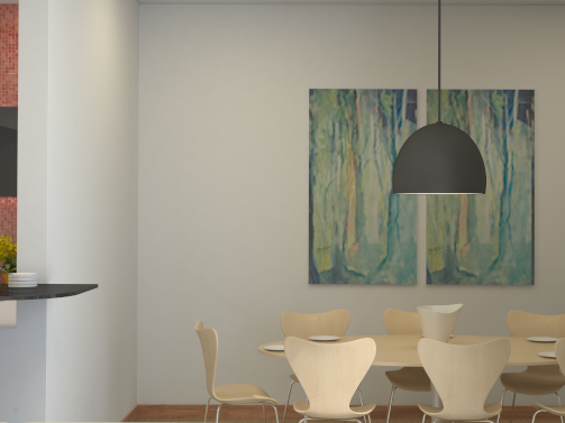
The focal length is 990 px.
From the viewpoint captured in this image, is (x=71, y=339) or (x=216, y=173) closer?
(x=71, y=339)

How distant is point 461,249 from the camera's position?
759cm

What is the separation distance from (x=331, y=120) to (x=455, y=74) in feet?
3.34

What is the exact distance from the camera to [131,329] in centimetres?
750

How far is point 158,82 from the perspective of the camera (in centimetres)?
771

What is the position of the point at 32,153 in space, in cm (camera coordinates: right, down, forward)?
(-130, -31, 524)

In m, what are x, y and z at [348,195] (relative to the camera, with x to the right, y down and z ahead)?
(0.51, -0.12, 7.62)

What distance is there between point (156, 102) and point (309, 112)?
1.18 m

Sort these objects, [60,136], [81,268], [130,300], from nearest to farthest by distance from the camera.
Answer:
1. [60,136]
2. [81,268]
3. [130,300]

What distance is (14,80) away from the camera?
305 inches

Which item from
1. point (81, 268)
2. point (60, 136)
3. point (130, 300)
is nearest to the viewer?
point (60, 136)

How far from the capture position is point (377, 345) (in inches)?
254

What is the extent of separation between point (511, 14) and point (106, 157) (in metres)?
3.30

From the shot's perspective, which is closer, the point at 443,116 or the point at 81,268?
the point at 81,268

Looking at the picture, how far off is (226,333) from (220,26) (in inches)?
93.4

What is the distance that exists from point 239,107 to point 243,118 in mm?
90

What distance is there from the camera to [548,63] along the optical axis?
757 cm

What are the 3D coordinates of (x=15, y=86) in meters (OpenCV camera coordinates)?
(-2.06, -0.96, 7.76)

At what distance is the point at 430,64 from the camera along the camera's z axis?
7.61 m

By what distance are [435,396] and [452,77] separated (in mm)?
2596

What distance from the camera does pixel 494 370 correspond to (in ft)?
17.9

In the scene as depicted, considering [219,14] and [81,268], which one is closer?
[81,268]

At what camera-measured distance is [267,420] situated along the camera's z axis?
7.60m
